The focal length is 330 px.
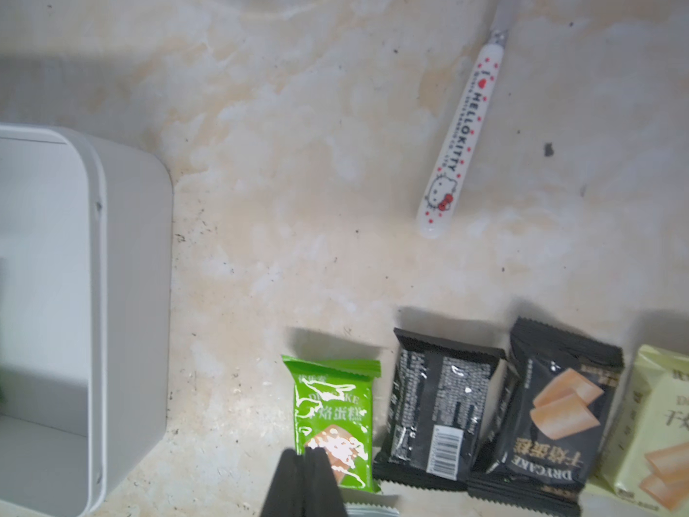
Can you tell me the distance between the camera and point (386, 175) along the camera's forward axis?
172 millimetres

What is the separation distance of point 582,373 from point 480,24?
15.8 centimetres

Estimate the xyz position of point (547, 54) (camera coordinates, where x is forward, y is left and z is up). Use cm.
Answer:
(16.1, -9.0, 8.6)

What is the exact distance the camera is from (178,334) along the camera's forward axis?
0.635ft

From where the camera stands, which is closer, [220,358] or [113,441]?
[113,441]

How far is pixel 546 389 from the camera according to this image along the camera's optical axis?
0.166 meters

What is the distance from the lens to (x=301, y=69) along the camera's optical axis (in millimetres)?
168

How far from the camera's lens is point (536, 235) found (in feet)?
0.563

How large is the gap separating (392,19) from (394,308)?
134mm

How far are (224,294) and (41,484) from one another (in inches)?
5.59

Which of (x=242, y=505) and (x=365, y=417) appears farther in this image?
(x=242, y=505)

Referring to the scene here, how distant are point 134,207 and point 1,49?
0.146 m

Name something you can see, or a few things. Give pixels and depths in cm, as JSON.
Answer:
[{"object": "Hello Kitty pen", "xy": [460, 144], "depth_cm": 15.7}]

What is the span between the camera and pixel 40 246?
0.190 metres

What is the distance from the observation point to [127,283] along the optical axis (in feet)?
0.497

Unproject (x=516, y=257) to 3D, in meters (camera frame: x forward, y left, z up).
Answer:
(0.174, -0.083, 0.001)

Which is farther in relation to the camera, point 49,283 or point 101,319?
point 49,283

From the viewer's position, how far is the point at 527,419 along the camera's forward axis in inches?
6.59
